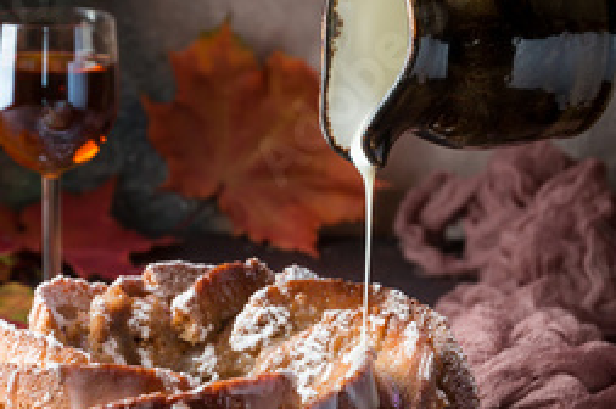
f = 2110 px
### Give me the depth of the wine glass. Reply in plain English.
Depth: 1144 mm.

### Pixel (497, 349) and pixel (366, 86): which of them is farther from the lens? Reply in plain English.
Pixel (497, 349) is the farther one.

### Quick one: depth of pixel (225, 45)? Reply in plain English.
Its depth is about 1481 mm.

